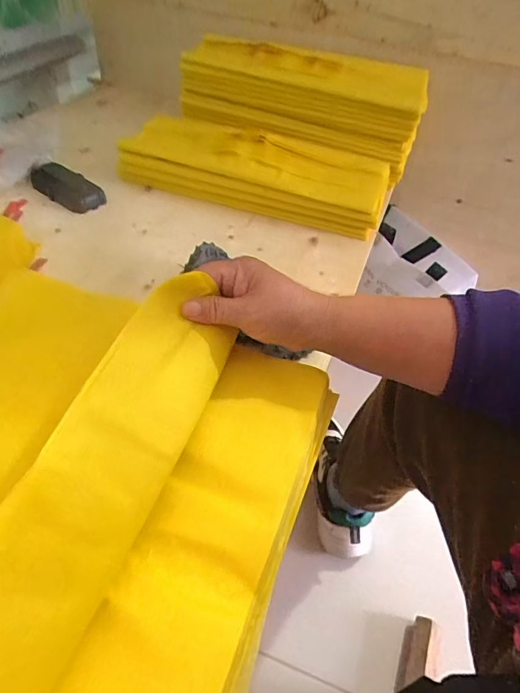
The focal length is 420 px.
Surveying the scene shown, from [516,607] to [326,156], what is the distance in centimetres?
57.0

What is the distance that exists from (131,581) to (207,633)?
5.2 centimetres

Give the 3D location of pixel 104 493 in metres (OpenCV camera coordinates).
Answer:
(-0.085, 0.080, 0.231)

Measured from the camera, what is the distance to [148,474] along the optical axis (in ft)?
0.837

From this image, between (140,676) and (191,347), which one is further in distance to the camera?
(191,347)

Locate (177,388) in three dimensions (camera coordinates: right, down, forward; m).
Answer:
(-0.058, 0.030, 0.299)

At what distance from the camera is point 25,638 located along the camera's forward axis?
194 mm

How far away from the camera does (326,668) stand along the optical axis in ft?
1.977

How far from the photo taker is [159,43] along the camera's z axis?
85.3cm

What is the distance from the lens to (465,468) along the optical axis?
14.20 inches

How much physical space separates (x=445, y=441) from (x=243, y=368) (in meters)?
0.188

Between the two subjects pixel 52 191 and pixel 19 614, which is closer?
pixel 19 614

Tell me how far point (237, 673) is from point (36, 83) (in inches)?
40.53

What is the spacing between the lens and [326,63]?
0.673 m

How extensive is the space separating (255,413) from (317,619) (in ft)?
1.615

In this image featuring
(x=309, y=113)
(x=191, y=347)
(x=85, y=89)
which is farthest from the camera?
(x=85, y=89)

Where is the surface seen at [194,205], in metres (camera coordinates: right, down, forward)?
(-0.094, -0.201, 0.602)

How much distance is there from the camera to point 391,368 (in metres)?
0.336

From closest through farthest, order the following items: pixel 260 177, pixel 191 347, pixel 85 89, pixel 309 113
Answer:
pixel 191 347, pixel 260 177, pixel 309 113, pixel 85 89

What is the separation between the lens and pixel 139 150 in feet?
1.956

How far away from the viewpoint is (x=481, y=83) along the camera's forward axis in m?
0.671

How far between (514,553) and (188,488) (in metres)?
0.247

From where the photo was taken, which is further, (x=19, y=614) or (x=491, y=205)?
(x=491, y=205)
